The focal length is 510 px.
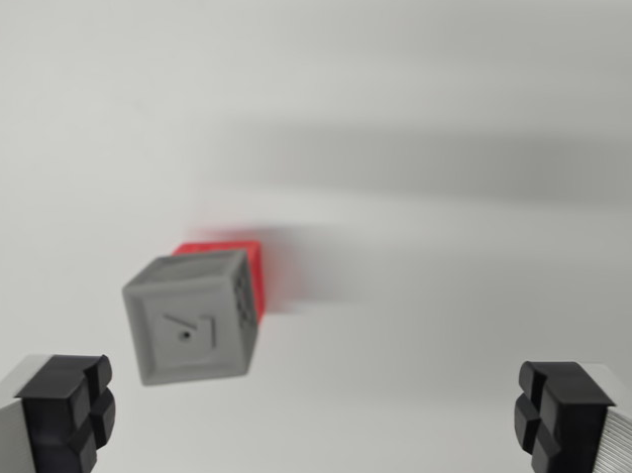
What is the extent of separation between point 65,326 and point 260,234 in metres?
0.159

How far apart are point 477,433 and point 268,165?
0.252 meters

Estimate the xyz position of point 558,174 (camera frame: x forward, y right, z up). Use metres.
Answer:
(0.336, 0.160, 0.041)

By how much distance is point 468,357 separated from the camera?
0.370 meters

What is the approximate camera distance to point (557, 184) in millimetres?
338

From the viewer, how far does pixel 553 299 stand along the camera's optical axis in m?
0.357

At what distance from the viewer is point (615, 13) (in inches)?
12.28

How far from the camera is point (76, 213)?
0.355m

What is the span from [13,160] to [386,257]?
0.849ft

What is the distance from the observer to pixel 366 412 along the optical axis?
0.384m

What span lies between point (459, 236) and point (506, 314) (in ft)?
0.220

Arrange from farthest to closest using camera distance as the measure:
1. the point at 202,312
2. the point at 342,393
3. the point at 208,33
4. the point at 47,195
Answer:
1. the point at 342,393
2. the point at 47,195
3. the point at 208,33
4. the point at 202,312

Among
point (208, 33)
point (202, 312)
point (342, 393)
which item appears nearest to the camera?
point (202, 312)

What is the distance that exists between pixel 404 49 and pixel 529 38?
7.7cm

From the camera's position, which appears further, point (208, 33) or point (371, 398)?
point (371, 398)

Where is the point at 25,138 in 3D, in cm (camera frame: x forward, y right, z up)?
(34.4, -19.2, 6.5)

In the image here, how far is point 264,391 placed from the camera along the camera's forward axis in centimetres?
38.3

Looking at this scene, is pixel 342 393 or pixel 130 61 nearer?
pixel 130 61

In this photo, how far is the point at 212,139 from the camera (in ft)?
1.113

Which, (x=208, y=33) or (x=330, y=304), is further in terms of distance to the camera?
(x=330, y=304)

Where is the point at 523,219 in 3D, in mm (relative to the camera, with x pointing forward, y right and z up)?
(344, 140, 12)

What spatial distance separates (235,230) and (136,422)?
0.170 metres

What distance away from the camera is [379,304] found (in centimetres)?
36.3
